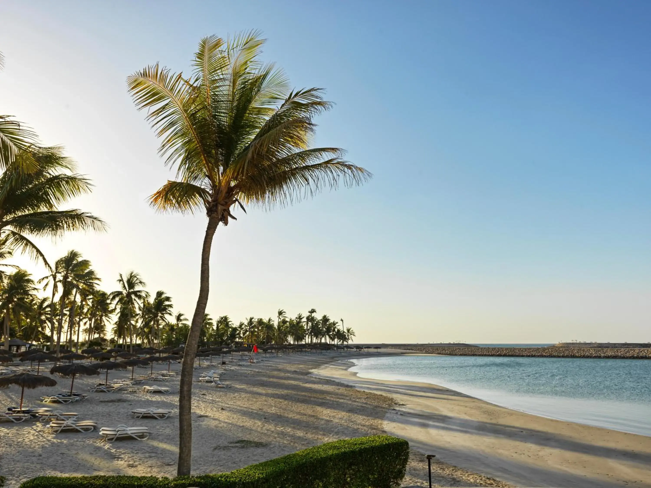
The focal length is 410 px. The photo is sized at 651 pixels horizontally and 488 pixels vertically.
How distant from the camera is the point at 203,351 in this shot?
4869 cm

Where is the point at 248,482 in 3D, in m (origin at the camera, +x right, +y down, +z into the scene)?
(-1.07, 3.31, 5.71)

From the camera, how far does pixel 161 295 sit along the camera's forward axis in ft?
209

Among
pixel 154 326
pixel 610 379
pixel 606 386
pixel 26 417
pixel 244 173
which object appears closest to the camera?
pixel 244 173

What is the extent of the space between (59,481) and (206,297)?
3.15m

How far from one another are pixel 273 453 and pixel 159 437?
3.96 metres

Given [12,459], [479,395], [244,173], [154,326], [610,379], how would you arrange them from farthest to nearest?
[154,326]
[610,379]
[479,395]
[12,459]
[244,173]

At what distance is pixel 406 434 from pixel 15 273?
48634 millimetres

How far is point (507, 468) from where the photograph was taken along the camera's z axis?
11.4 metres

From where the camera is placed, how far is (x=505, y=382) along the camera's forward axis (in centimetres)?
4503

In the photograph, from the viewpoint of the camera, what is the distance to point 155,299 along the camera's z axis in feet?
208

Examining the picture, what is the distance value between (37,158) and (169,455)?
315 inches

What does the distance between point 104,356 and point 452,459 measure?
30.6 m

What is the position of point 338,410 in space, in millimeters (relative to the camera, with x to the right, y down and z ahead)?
(611, 8024, 19750)

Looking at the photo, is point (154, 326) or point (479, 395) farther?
point (154, 326)

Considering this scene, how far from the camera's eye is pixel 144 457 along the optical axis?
10711mm

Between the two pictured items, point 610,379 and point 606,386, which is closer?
point 606,386

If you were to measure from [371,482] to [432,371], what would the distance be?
193ft

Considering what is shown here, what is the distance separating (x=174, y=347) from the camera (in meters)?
63.3

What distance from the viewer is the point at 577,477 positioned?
11.0 metres

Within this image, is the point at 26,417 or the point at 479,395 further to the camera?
the point at 479,395

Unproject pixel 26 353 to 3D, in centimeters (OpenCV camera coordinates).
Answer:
(-2168, 795, 2980)

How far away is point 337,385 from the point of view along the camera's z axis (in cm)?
3312
